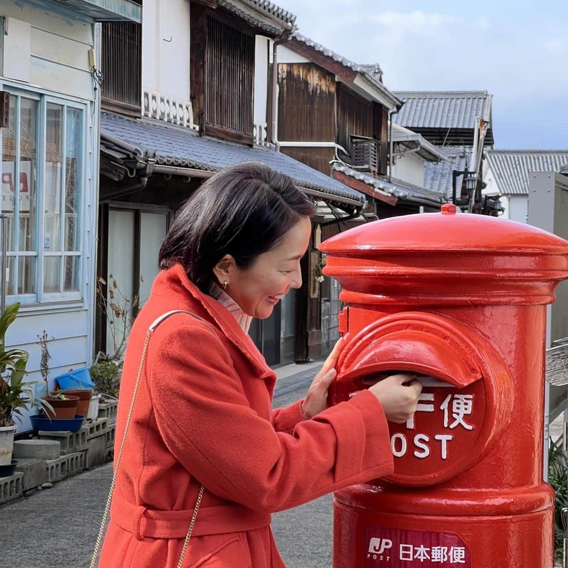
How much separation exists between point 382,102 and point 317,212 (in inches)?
762

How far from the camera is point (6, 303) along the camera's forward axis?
6.88m

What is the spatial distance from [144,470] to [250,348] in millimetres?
346

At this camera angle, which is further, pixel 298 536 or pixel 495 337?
pixel 298 536

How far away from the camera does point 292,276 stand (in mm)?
2006

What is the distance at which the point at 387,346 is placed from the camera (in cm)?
203

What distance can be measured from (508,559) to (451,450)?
0.31 m

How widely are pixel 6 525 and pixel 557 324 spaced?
3.54 meters

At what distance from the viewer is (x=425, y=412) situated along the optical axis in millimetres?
2066

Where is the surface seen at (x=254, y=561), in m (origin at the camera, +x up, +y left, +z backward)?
(-0.61, 0.06, -1.93)

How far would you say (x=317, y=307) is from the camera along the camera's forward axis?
52.4 ft

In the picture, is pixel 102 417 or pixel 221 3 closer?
pixel 102 417

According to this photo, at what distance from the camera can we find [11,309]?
20.3ft

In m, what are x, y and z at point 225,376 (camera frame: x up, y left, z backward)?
(-0.19, 0.12, -1.82)

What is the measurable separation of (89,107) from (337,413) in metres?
6.56

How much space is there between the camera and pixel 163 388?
1788 mm

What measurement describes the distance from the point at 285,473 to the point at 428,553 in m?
0.50

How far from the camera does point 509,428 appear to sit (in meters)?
2.12

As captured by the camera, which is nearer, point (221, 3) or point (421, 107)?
point (221, 3)

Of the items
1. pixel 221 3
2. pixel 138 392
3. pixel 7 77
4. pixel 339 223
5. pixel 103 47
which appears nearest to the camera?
pixel 138 392

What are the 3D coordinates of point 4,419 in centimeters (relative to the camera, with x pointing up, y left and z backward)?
(-95, 194, -614)

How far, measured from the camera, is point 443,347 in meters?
2.00

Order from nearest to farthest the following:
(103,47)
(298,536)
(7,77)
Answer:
(298,536) < (7,77) < (103,47)
